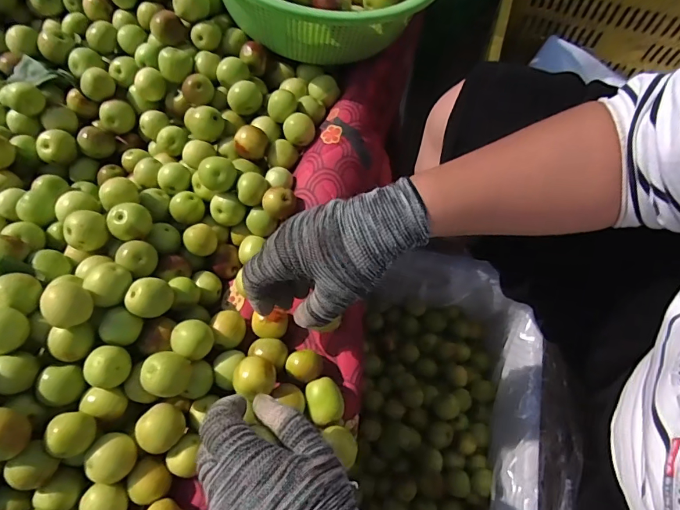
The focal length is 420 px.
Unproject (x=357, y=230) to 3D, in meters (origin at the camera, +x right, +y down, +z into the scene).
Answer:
(0.011, -0.016, 0.281)

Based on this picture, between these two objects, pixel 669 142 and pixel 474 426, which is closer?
pixel 669 142

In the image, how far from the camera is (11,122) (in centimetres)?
45.0

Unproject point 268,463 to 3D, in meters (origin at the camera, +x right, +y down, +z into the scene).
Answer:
(-0.041, 0.118, 0.239)

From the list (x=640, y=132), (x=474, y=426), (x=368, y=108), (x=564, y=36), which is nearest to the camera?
(x=640, y=132)

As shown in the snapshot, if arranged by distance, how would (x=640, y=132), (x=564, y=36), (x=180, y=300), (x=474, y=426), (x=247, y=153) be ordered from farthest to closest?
(x=564, y=36) > (x=474, y=426) > (x=247, y=153) > (x=180, y=300) > (x=640, y=132)

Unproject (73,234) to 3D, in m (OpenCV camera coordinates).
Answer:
(-0.227, -0.018, 0.360)

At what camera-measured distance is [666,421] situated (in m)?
0.245

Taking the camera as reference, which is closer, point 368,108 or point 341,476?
point 341,476

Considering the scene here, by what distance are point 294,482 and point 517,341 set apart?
414 mm

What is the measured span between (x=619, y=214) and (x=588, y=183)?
0.137 ft

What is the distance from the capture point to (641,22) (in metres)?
0.782

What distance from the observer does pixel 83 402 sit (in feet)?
1.087

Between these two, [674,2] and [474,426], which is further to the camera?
[674,2]

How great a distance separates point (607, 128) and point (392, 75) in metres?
0.293

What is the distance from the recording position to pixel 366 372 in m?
0.653

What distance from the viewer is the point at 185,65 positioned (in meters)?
0.448

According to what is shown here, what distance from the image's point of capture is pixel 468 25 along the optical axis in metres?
0.911

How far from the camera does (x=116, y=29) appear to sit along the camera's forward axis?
1.597 feet

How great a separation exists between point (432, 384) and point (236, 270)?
0.386 meters

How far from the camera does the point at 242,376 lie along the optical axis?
1.100ft

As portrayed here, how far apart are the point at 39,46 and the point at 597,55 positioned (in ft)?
3.191

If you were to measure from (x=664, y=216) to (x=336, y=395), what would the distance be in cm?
27.6
